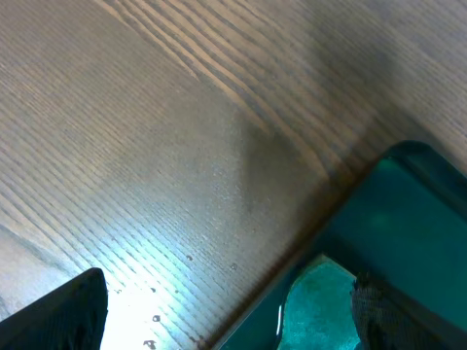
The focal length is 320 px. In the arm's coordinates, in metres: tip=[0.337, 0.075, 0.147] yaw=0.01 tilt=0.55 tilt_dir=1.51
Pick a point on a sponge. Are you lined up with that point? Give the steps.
Sponge: pixel (320, 311)
Spot straight below the gripper: (220, 237)
Offset right in the picture ≈ 0.071 m
Offset up in the picture ≈ -0.049 m
Picture right, in the arm's axes = (cos(yaw), sin(yaw)) = (cos(0.01), sin(0.01)) = (1.000, 0.010)
Picture up, in the arm's axes = (-sin(yaw), cos(yaw)) = (-0.010, 1.000)
Move = offset right × picture right + offset up × picture up = 0.071 × (1.000, 0.010) + (-0.049) × (-0.010, 1.000) = (0.071, -0.048) m
New position = tip + move = (0.337, 0.075) + (0.071, -0.048) = (0.408, 0.027) m
Distance to move = √(0.071² + (-0.048)²) = 0.086 m
Lined up (within 0.02 m)? 0.086 ≥ 0.02, so no
